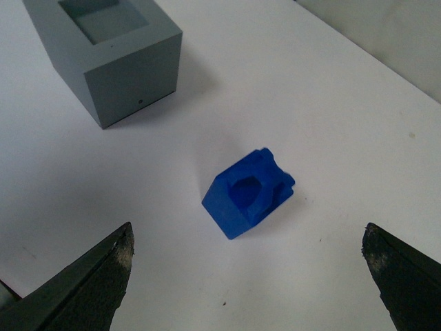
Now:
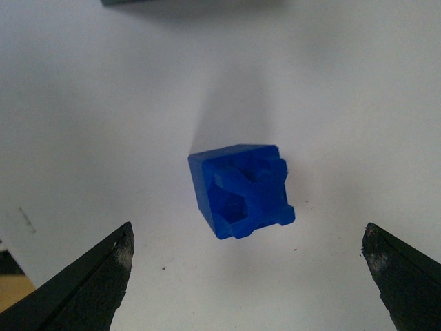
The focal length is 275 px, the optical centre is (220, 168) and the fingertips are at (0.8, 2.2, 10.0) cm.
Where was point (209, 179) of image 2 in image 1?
[226, 186]
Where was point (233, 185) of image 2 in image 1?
[244, 172]
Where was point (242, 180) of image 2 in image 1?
[249, 166]
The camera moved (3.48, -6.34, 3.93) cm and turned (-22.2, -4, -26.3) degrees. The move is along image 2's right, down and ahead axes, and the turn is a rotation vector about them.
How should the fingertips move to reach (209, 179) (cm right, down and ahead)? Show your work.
Match in image 1: (226, 186)
Lens distortion: small
With the camera's turn undone = (226, 186) rotated by (22.2, 4, 26.3) degrees = (262, 86)
Parallax in y = 86 - 179 = -93 px
Pixels from centre = 86 - 168 = -82 px
Depth = (focal length * move down - pixels from centre * move ahead) / parallax = (275 * (-6.34) - (-82) * 3.93) / (-93) = (-1743.5 - (-322.26)) / (-93) = -1421.24 / (-93) = 15.3 cm
Right of the camera = (x - centre x) * depth / focal length = (209 - 220) * 15.3 / 275 = -0.6 cm
Down from the camera = (y - centre y) * depth / focal length = (179 - 168) * 15.3 / 275 = 0.6 cm
From the fingertips = (right, down, depth) - fingertips = (-0.6, 0.6, 15.3) - (0.8, 2.2, 10.0) = (-1.4, -1.6, 5.3) cm
Between the fingers? no
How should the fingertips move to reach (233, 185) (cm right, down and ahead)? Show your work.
Match in image 1: (244, 172)
Lens distortion: small
With the camera's turn undone = (244, 172) rotated by (22.2, 4, 26.3) degrees = (286, 80)
Parallax in y = 80 - 185 = -105 px
Pixels from centre = 80 - 168 = -88 px
Depth = (focal length * move down - pixels from centre * move ahead) / parallax = (275 * (-6.34) - (-88) * 3.93) / (-105) = (-1743.5 - (-345.84)) / (-105) = -1397.66 / (-105) = 13.3 cm
Right of the camera = (x - centre x) * depth / focal length = (233 - 220) * 13.3 / 275 = 0.6 cm
Down from the camera = (y - centre y) * depth / focal length = (185 - 168) * 13.3 / 275 = 0.8 cm
From the fingertips = (right, down, depth) - fingertips = (0.6, 0.8, 13.3) - (0.8, 2.2, 10.0) = (-0.2, -1.4, 3.3) cm
Between the fingers? no
